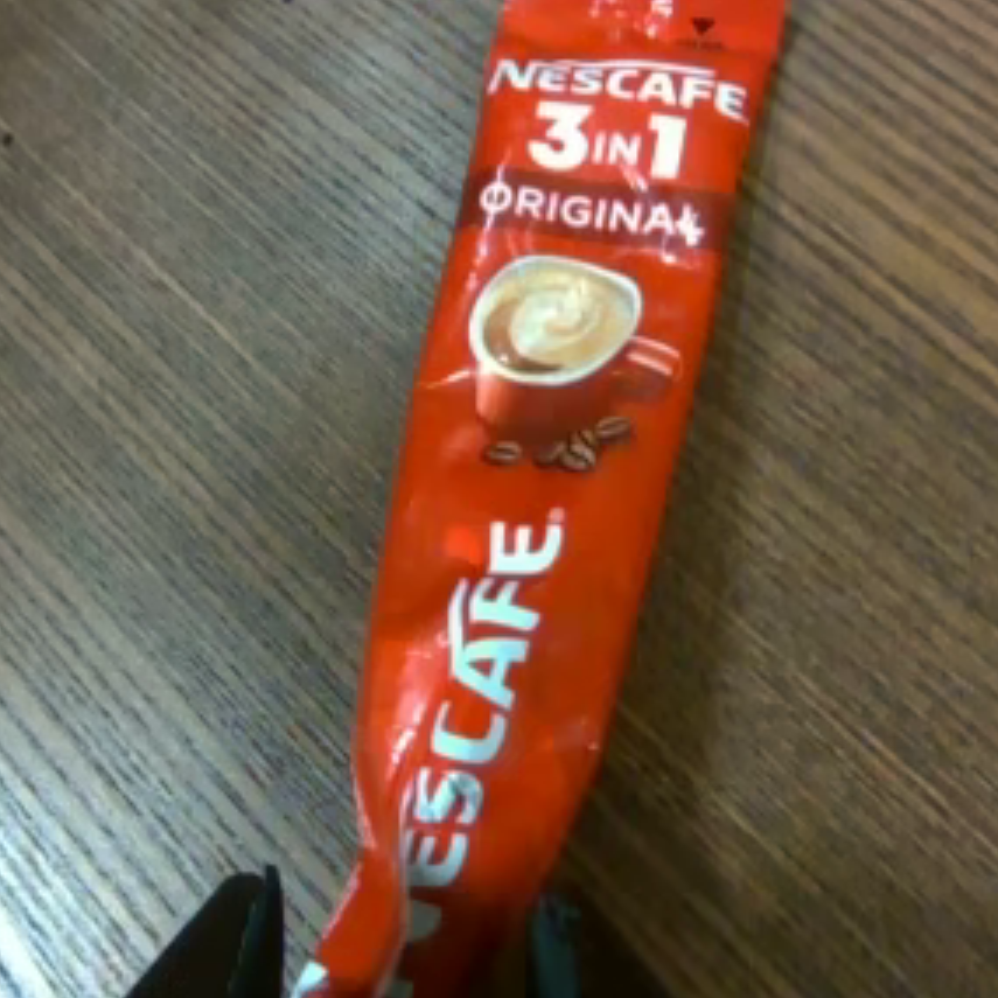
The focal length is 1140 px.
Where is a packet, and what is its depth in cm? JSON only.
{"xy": [635, 47], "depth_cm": 13.6}
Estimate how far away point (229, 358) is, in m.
0.144
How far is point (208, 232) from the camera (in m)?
0.150
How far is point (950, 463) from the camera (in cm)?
12.1
